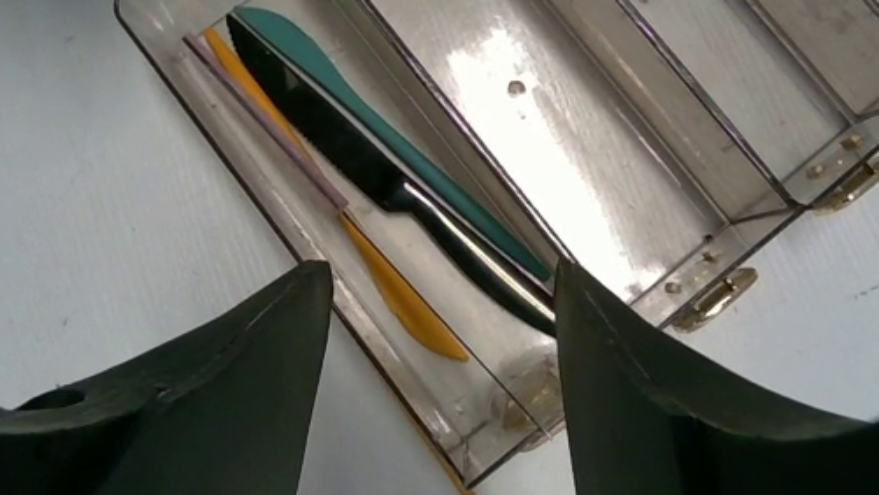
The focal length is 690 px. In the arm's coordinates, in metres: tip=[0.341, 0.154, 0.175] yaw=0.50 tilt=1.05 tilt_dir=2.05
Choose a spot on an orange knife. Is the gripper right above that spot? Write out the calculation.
Orange knife: pixel (397, 295)
Where the gripper would land: (440, 298)
Error right in the picture: about -0.020 m
Error up in the picture: about 0.002 m
Picture right, in the arm's axes = (cos(yaw), sin(yaw)) = (cos(0.50), sin(0.50)) = (0.878, 0.479)
Picture up, in the arm's axes = (-sin(yaw), cos(yaw)) = (-0.479, 0.878)
Move = error right * picture right + error up * picture up = -0.020 * (0.878, 0.479) + 0.002 * (-0.479, 0.878) = (-0.019, -0.008) m
Goal = tip + move = (0.341, 0.154) + (-0.019, -0.008) = (0.322, 0.146) m
Distance to move = sqrt((-0.019)^2 + (-0.008)^2) = 0.021 m
Lined up (within 0.02 m)? 0.021 >= 0.02, so no
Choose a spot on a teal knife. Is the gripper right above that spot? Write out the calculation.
Teal knife: pixel (304, 53)
Where the gripper would land: (440, 298)
Error right in the picture: about -0.065 m
Error up in the picture: about 0.111 m
Picture right, in the arm's axes = (cos(yaw), sin(yaw)) = (cos(0.50), sin(0.50)) = (0.878, 0.479)
Picture up, in the arm's axes = (-sin(yaw), cos(yaw)) = (-0.479, 0.878)
Move = error right * picture right + error up * picture up = -0.065 * (0.878, 0.479) + 0.111 * (-0.479, 0.878) = (-0.110, 0.066) m
Goal = tip + move = (0.341, 0.154) + (-0.110, 0.066) = (0.231, 0.220) m
Distance to move = sqrt((-0.110)^2 + 0.066^2) = 0.128 m
Lined up (within 0.02 m)? 0.128 >= 0.02, so no
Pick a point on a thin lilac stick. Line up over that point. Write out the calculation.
Thin lilac stick: pixel (271, 129)
Where the gripper would land: (440, 298)
Error right in the picture: about -0.076 m
Error up in the picture: about 0.073 m
Picture right, in the arm's axes = (cos(yaw), sin(yaw)) = (cos(0.50), sin(0.50)) = (0.878, 0.479)
Picture up, in the arm's axes = (-sin(yaw), cos(yaw)) = (-0.479, 0.878)
Move = error right * picture right + error up * picture up = -0.076 * (0.878, 0.479) + 0.073 * (-0.479, 0.878) = (-0.102, 0.028) m
Goal = tip + move = (0.341, 0.154) + (-0.102, 0.028) = (0.239, 0.182) m
Distance to move = sqrt((-0.102)^2 + 0.028^2) = 0.106 m
Lined up before moving (within 0.02 m)? 0.106 >= 0.02, so no
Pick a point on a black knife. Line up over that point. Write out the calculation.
Black knife: pixel (348, 155)
Where the gripper would land: (440, 298)
Error right in the picture: about -0.043 m
Error up in the picture: about 0.063 m
Picture right, in the arm's axes = (cos(yaw), sin(yaw)) = (cos(0.50), sin(0.50)) = (0.878, 0.479)
Picture up, in the arm's axes = (-sin(yaw), cos(yaw)) = (-0.479, 0.878)
Move = error right * picture right + error up * picture up = -0.043 * (0.878, 0.479) + 0.063 * (-0.479, 0.878) = (-0.068, 0.035) m
Goal = tip + move = (0.341, 0.154) + (-0.068, 0.035) = (0.273, 0.189) m
Distance to move = sqrt((-0.068)^2 + 0.035^2) = 0.076 m
Lined up before moving (within 0.02 m)? 0.076 >= 0.02, so no
